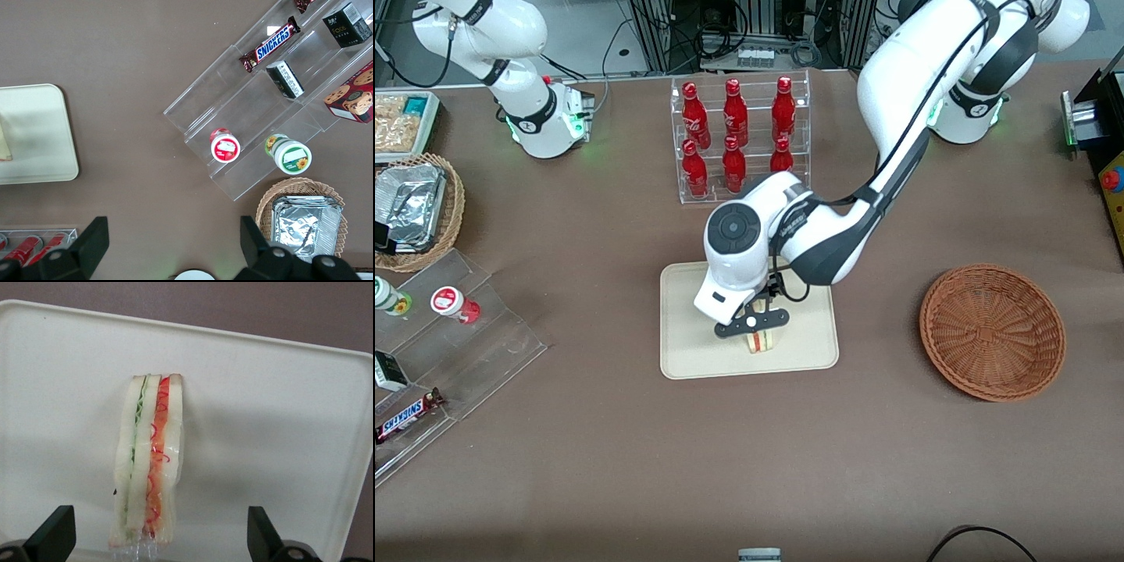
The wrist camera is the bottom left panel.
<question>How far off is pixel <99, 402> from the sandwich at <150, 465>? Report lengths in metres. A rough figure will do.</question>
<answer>~0.10 metres.</answer>
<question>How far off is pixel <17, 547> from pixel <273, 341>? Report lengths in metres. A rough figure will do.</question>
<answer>~0.24 metres.</answer>
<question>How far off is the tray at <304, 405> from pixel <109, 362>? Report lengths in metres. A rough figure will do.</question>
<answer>~0.19 metres.</answer>
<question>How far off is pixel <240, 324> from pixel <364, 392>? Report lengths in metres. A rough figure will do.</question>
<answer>~0.14 metres.</answer>
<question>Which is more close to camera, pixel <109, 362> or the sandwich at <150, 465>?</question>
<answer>The sandwich at <150, 465>.</answer>
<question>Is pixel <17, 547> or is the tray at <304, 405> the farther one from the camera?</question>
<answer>The tray at <304, 405>.</answer>
